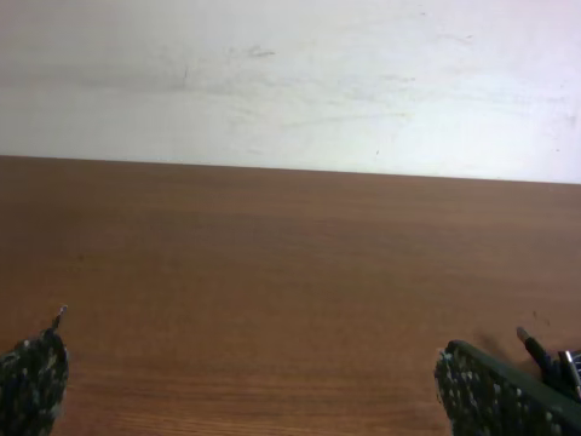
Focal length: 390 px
Find which of the pale wall at x=272, y=73 and pixel x=294, y=252 lies farther from the camera.
the pale wall at x=272, y=73

From where this photo was taken, how far away is pixel x=180, y=118? Give it in cm.
59cm

Is pixel x=257, y=302 at less than 30cm from the camera? Reply YES or NO.
NO

How much further from the camera does pixel x=553, y=274 appear to be than pixel x=515, y=419? Give it in cm.
35cm

In this picture, how far from the camera is pixel x=454, y=211? Give it in cm.
54cm

Give me the range from the camera to pixel x=263, y=388. Give it in cm.
28cm

Give the 3D distance separating pixel x=257, y=302 and the pale wall at x=272, y=73. Give it in cm.
35cm

